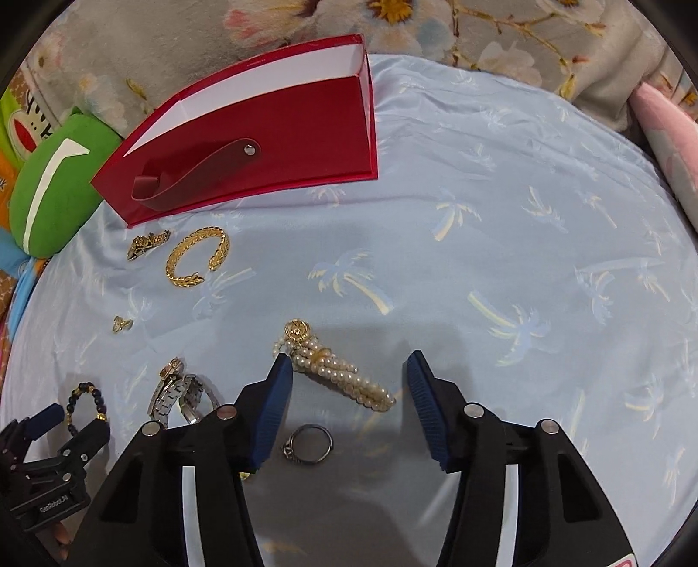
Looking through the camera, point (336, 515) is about nine centimetres away.
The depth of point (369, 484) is ten centimetres.
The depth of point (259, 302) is sixteen centimetres.
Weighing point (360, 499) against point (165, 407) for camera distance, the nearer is point (360, 499).
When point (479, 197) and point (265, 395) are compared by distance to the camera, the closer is point (265, 395).
